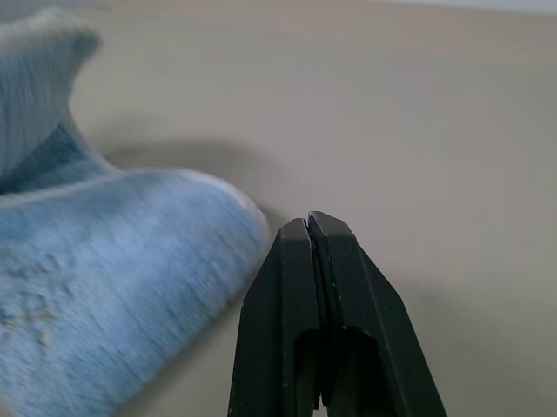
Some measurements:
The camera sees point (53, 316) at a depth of 12.1 cm.
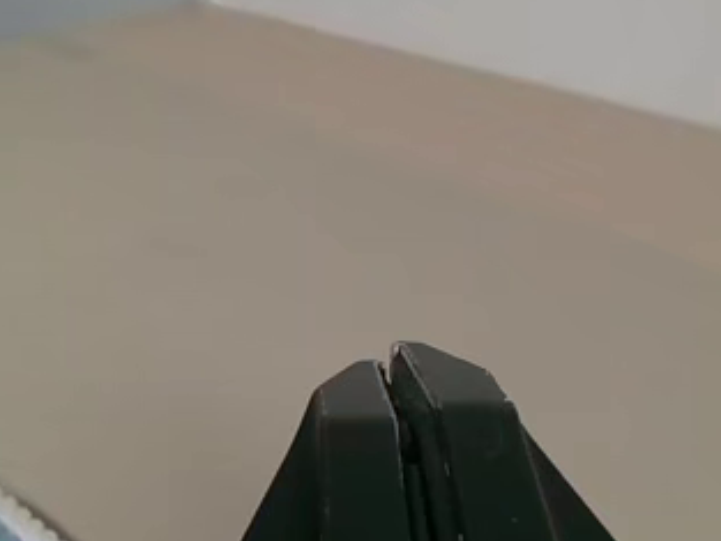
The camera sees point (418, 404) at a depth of 7.9 cm.
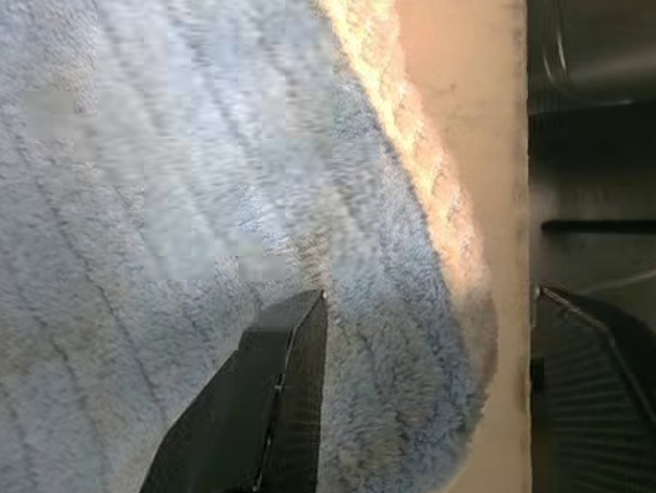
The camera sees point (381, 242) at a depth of 10.2 cm.
